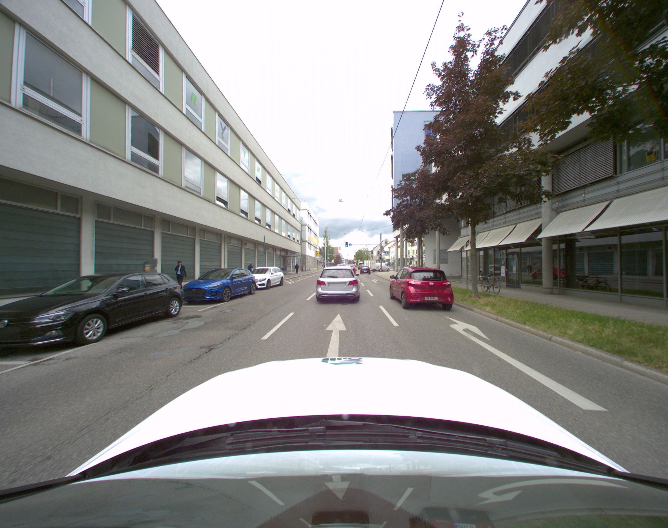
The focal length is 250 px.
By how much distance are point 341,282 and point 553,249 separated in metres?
10.9

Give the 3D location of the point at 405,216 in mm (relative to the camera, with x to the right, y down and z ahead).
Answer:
(5211, -3565, 19547)

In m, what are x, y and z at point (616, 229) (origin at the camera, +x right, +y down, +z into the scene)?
(10.76, -1.28, 9.69)

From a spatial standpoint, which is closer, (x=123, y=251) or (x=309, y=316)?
(x=309, y=316)

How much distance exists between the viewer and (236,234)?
66.2 ft

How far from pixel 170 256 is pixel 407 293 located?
498 inches

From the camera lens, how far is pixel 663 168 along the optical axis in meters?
8.33

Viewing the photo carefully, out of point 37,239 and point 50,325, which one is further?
point 37,239

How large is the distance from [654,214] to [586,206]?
342 centimetres

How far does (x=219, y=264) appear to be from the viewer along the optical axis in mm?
19130

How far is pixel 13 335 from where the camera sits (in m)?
4.50

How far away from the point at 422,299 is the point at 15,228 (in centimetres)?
1237

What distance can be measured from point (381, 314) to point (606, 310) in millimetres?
7365

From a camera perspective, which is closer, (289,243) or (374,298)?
(374,298)

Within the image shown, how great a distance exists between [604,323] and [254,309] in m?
9.35

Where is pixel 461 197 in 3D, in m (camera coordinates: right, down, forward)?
(4.93, -2.56, 10.00)

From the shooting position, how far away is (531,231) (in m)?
13.2

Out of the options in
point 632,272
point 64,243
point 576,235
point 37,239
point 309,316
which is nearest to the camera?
point 309,316

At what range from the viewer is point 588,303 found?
30.7ft

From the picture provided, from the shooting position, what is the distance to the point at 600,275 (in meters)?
15.0

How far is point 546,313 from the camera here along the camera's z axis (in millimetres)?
6677

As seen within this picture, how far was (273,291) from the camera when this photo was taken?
14.8m

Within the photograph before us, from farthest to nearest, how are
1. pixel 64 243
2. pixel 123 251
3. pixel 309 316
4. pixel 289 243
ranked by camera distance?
pixel 289 243 > pixel 123 251 > pixel 64 243 > pixel 309 316
